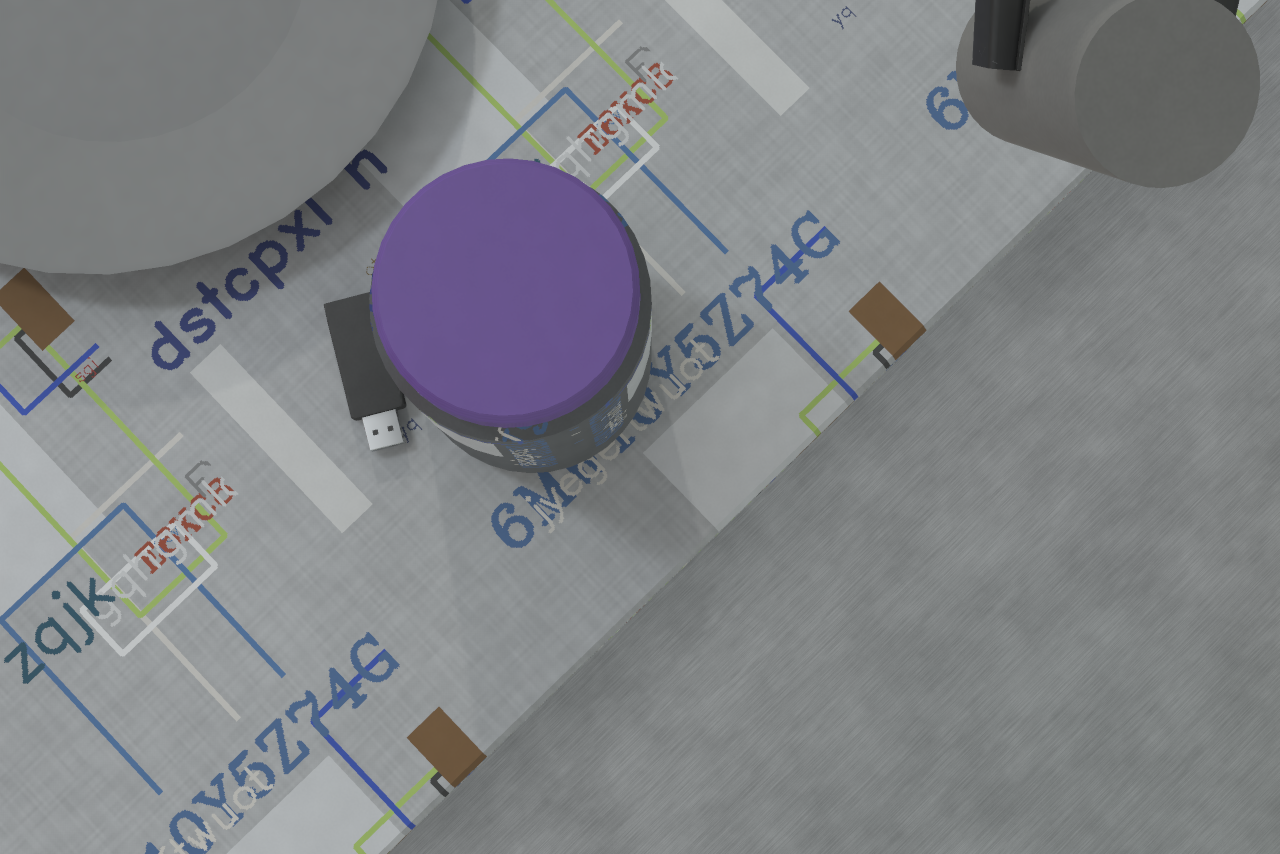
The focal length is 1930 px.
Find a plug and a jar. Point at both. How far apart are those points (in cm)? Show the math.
Plug: at (365, 372), depth ≈ 66.1 cm
Jar: at (515, 313), depth ≈ 53.5 cm
Difference across the image ≈ 6.1 cm
Depth difference = 66.1 − 53.5 = 12.6 cm
Total distance = √(difference across the image² + depth difference²) = √(6.1² + 12.6²) = 14.0 cm
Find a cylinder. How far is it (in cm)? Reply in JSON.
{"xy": [1122, 87], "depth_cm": 31.0}
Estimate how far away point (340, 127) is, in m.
0.658
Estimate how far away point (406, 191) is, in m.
0.676
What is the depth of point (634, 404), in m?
0.632
